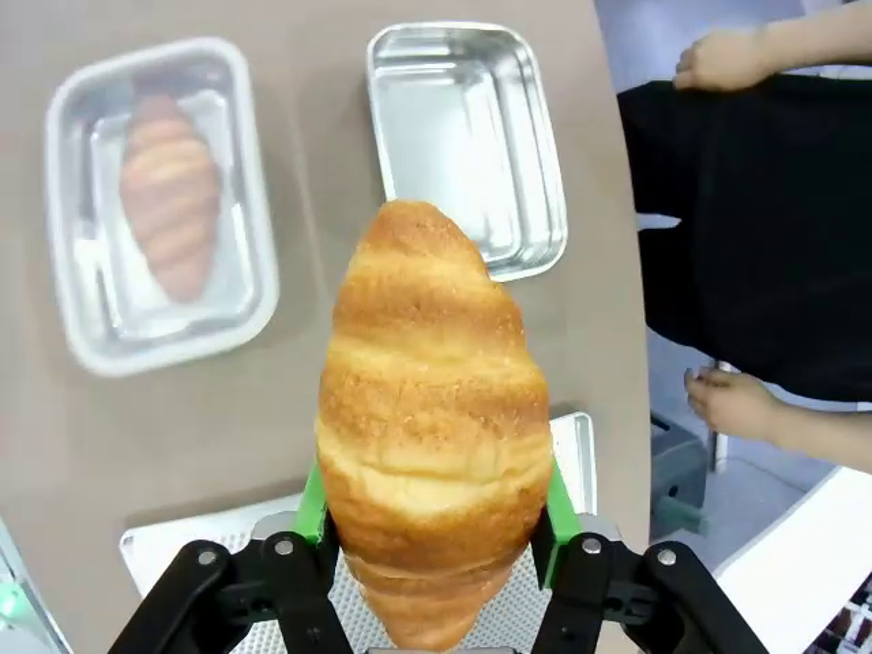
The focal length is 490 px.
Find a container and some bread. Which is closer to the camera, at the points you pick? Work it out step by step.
Container: at (131, 323), depth ~ 29.4 cm
Bread: at (433, 435), depth ~ 10.1 cm
Depths: 10.1 < 29.4
Closer: bread
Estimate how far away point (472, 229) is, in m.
0.379
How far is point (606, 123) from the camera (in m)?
0.413
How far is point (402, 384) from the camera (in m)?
0.104
